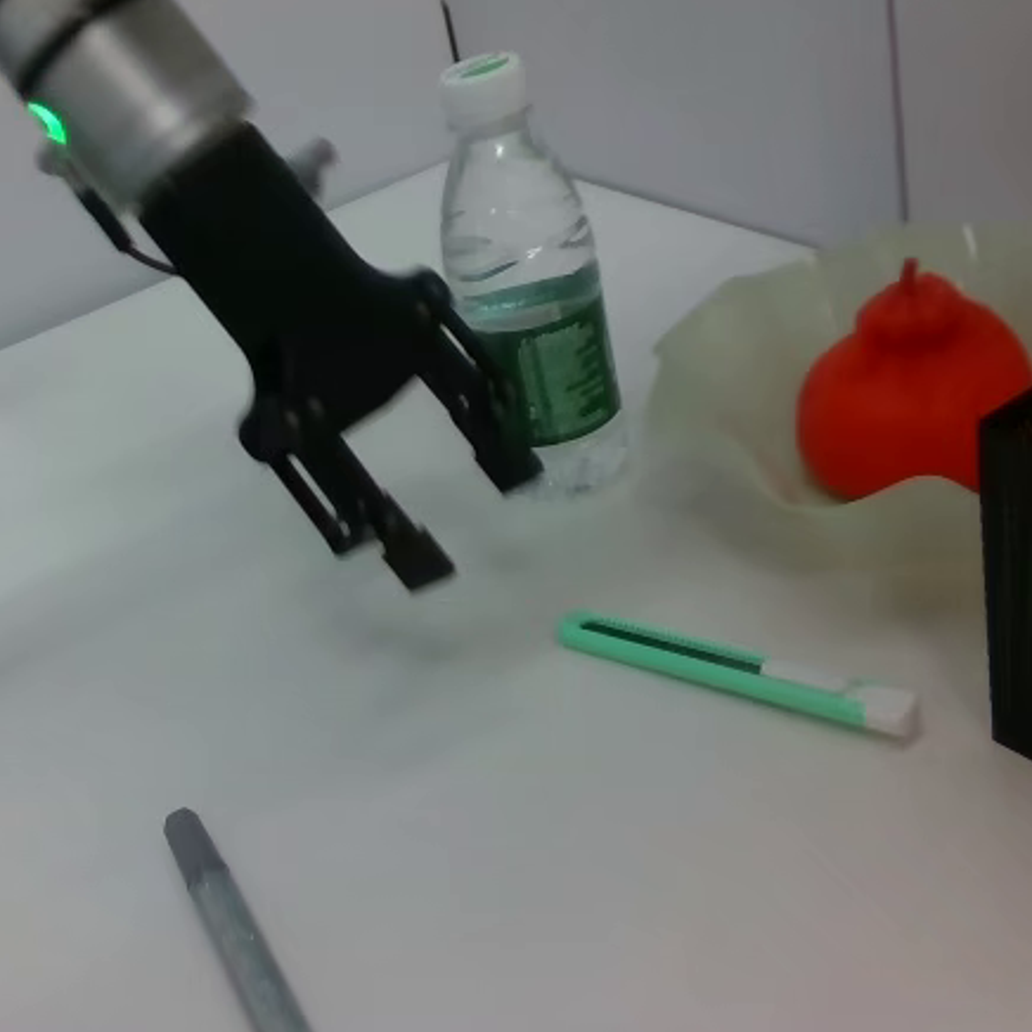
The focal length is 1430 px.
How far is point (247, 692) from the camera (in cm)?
54.3
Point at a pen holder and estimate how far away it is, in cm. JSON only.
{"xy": [1016, 431], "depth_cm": 37.6}
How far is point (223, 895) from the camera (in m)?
0.442
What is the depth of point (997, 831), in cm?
39.9
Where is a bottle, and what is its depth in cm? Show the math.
Position in the image: (517, 235)
Edge pixels: (480, 58), (567, 495)
Apparent size = √((567 - 480)² + (495 - 58)²) = 446 px
Actual size ≈ 18.3 cm
Distance from the camera = focal length · actual size / apparent size = 1430 · 18.3 / 446 = 58.7 cm
